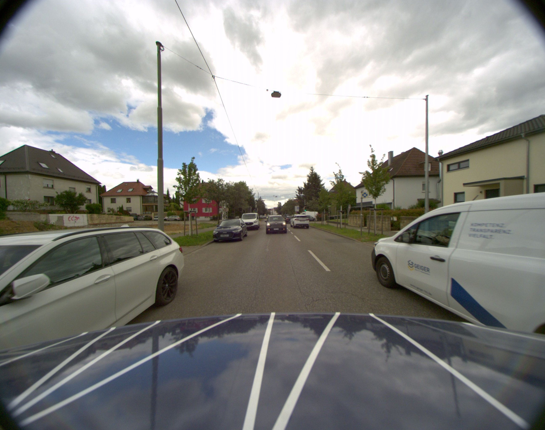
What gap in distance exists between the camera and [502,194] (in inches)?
532

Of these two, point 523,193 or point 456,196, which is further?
point 456,196

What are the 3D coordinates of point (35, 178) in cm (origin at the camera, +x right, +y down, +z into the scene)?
(-3654, -584, 2940)

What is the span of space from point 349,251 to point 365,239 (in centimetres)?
323

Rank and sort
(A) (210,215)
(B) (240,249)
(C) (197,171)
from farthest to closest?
(A) (210,215), (C) (197,171), (B) (240,249)

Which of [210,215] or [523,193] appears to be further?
[210,215]

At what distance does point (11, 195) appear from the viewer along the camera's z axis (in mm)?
28943

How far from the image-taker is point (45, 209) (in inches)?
1205

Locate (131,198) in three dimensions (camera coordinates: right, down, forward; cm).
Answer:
(-4299, -568, 5776)

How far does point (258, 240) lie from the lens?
42.8ft

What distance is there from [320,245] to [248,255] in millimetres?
4357

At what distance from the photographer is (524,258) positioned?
1817 millimetres

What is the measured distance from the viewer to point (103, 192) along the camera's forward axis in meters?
59.8

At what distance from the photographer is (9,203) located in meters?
23.9

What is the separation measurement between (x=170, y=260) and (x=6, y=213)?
120ft

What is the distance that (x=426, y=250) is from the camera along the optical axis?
9.74 ft

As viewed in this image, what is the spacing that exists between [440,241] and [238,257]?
646 cm

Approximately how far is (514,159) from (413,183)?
1281cm

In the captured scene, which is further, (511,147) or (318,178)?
(318,178)

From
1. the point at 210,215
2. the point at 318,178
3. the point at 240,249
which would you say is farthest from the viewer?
the point at 210,215

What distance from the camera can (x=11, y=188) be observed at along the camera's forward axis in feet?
94.9

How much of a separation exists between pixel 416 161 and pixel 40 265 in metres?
36.0

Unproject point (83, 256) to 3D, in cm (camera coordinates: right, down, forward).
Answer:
(-225, 46, 227)
